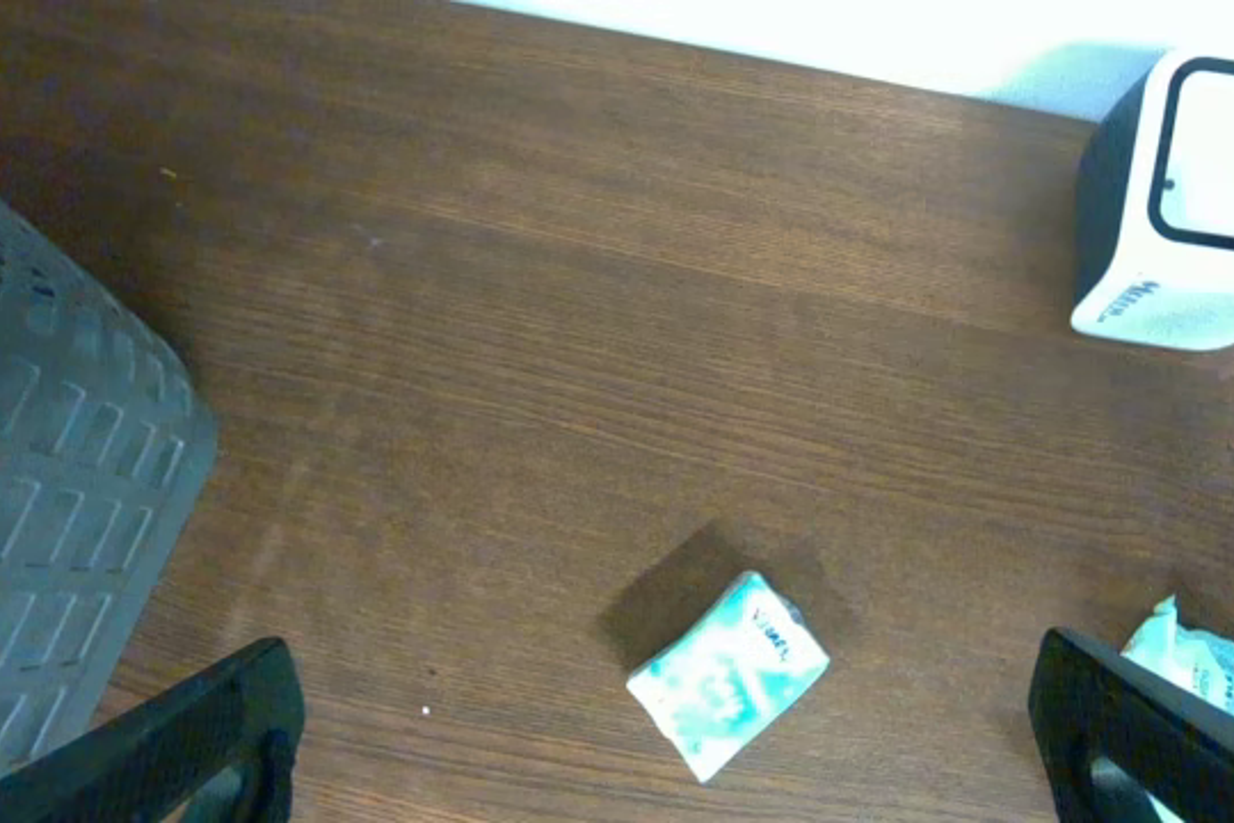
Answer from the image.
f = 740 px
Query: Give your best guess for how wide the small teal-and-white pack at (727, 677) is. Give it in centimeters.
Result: 5.1 centimeters
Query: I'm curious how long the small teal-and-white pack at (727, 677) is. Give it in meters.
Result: 0.076 meters
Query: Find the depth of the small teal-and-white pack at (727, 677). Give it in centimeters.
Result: 31.6 centimeters
